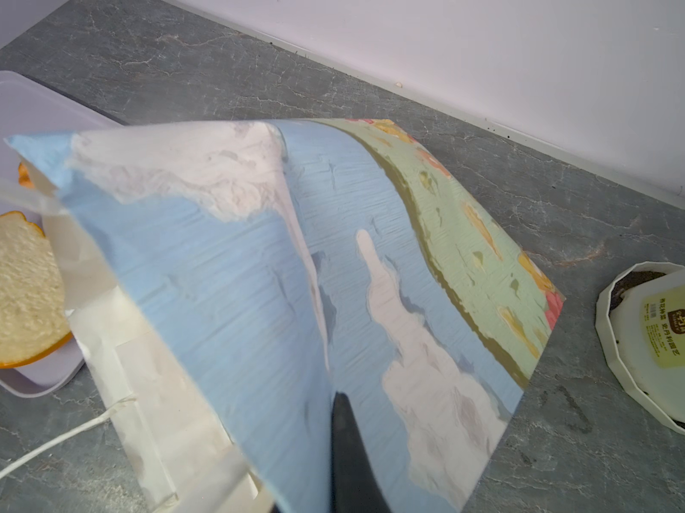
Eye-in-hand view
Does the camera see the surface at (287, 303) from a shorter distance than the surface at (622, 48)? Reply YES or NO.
YES
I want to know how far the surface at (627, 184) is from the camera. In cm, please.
40 centimeters
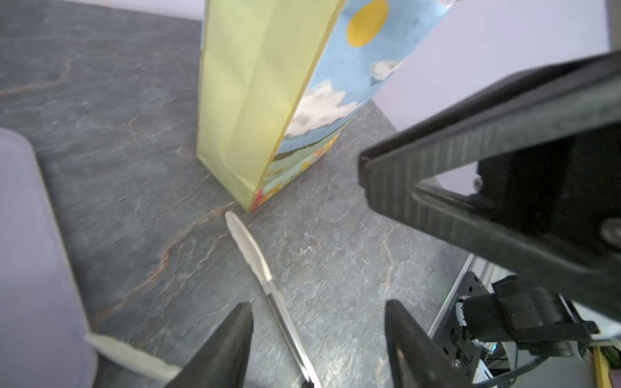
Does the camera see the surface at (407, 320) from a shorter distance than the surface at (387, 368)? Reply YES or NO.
YES
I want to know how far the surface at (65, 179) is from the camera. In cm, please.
23 centimeters
